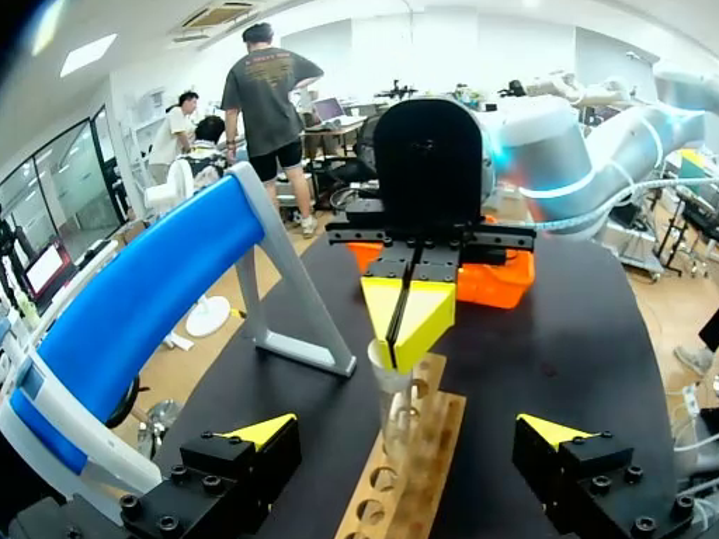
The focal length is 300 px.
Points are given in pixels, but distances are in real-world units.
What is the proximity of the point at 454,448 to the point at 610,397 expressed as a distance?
0.233 metres

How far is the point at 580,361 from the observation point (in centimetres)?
32.1

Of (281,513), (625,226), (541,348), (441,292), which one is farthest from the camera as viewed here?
(625,226)

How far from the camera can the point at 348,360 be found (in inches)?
14.47

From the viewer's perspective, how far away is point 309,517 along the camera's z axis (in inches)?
8.94

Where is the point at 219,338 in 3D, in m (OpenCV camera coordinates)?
(-0.838, 0.378, 1.595)

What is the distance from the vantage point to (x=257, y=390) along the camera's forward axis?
1.207 ft

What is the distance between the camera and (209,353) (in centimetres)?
151.3

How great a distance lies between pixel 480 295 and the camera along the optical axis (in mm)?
427

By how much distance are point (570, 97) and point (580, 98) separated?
0.183ft

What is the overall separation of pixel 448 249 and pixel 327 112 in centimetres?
267.0

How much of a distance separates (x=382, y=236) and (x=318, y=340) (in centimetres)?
27.5

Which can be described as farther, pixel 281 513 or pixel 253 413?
pixel 253 413

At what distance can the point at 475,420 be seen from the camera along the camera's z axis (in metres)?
0.292

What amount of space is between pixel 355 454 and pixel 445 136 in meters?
0.312

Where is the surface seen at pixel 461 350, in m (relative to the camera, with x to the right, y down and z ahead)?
(0.138, 0.109, 0.378)

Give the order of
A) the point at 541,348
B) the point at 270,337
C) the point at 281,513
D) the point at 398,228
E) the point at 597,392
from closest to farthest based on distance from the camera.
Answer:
1. the point at 398,228
2. the point at 281,513
3. the point at 597,392
4. the point at 541,348
5. the point at 270,337

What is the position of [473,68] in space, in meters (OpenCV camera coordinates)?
(1.605, -3.267, 3.665)

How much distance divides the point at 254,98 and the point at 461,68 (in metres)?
3.846

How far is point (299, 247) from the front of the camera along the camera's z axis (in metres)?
2.214

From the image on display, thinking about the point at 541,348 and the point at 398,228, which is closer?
the point at 398,228

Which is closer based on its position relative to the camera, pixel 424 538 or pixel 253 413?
pixel 424 538

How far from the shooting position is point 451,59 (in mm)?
3754
